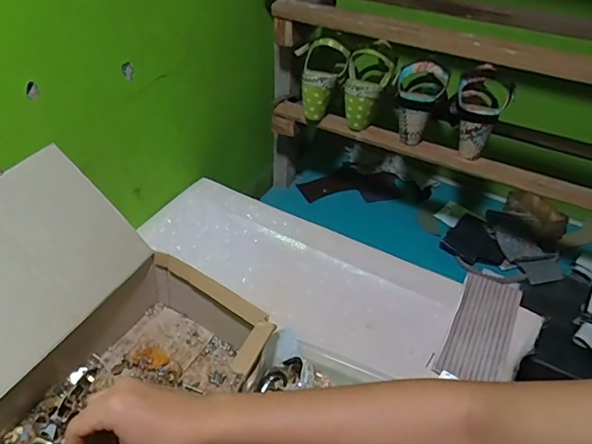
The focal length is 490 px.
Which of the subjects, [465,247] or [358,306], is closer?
[358,306]

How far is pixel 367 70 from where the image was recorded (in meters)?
0.98

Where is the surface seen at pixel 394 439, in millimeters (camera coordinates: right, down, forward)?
(71, 158, 362)

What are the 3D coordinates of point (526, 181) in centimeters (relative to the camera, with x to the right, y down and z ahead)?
(37.6, -6.7, 81.3)

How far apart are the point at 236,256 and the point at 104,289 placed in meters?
0.25

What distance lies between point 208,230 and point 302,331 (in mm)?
251

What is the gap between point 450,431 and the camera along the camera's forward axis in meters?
0.35

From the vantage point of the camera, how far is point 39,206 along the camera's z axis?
0.58 meters

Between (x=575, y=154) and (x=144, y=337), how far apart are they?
0.81m

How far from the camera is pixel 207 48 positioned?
2.858ft

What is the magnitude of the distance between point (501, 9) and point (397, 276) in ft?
1.63

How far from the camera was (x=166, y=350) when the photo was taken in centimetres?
66.1

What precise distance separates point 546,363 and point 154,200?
0.71 meters

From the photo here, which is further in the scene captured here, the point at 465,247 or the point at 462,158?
the point at 465,247

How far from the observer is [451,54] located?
2.475 ft

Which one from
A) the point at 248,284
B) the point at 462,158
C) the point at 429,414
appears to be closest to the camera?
the point at 429,414

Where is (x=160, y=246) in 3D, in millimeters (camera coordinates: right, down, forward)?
(-228, 40, 806)

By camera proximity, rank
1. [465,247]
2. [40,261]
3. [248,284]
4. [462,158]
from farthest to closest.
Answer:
1. [465,247]
2. [462,158]
3. [248,284]
4. [40,261]

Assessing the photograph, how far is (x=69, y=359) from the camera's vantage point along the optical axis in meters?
0.58

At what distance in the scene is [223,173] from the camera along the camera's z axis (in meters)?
1.06

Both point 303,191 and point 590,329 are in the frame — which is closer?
point 590,329

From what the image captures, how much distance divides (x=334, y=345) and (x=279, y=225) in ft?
0.76

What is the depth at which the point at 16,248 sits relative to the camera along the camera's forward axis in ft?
1.80
